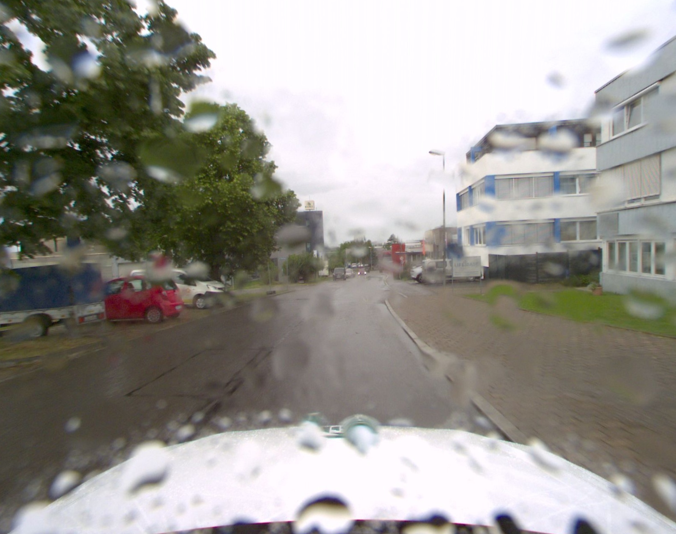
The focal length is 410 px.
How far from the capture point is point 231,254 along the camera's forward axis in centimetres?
2244

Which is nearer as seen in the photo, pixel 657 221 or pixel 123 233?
pixel 123 233

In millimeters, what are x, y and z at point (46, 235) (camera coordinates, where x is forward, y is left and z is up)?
(8614, 6173, 664)

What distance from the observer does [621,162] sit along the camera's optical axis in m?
19.2

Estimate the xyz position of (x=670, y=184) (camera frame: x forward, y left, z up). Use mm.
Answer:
(16245, -12990, 3159)

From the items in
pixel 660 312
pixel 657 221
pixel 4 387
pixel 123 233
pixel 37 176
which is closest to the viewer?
pixel 4 387

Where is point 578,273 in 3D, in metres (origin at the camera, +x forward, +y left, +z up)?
(25.22, -14.59, -0.38)

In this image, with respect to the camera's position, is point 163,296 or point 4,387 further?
point 163,296

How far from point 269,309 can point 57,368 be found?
9.97 metres

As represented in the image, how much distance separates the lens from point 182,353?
7865mm

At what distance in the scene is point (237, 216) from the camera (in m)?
17.4

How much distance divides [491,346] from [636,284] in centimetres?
1533

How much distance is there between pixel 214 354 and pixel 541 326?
22.7ft

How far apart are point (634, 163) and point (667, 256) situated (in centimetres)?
453

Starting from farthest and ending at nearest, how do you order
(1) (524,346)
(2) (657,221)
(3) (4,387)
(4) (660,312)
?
(2) (657,221)
(4) (660,312)
(1) (524,346)
(3) (4,387)

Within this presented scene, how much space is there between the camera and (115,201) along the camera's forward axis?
35.7 feet

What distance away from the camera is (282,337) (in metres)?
9.19

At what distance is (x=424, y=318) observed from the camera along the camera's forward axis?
11.8m

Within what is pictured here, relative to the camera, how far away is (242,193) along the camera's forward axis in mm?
16605

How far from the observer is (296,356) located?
722 centimetres

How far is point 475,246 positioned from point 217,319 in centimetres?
2493

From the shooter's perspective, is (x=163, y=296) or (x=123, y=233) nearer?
(x=123, y=233)

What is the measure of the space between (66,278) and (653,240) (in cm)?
2128
